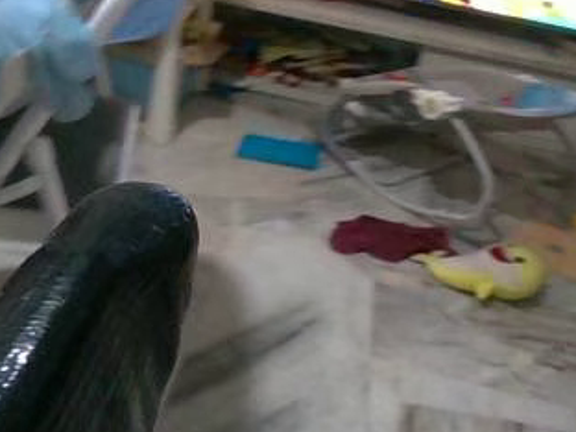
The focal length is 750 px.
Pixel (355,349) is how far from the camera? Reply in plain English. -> The estimated depth of pixel (355,349) from the camera is 1.34 m.
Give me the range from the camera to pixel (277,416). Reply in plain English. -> From the viewpoint of this photo, pixel (277,416) is 1.19 m away.
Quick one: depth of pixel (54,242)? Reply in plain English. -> In this image, the depth of pixel (54,242) is roughly 0.09 m.
